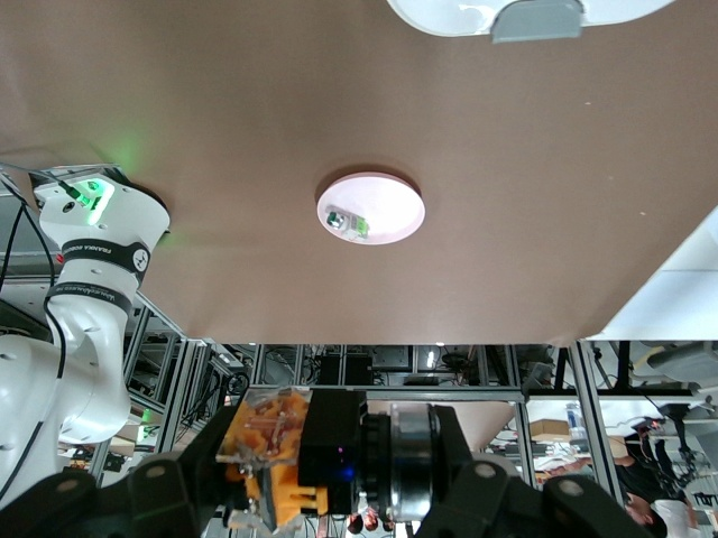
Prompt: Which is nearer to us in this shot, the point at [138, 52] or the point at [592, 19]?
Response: the point at [592, 19]

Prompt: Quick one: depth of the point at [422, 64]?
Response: approximately 0.520 metres

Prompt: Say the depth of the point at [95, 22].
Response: approximately 0.489 metres

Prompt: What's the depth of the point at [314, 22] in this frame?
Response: approximately 0.482 metres

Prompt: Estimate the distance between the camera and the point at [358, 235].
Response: approximately 0.781 metres

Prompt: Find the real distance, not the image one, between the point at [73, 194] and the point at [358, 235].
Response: approximately 0.477 metres

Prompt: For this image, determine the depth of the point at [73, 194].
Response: approximately 0.707 metres

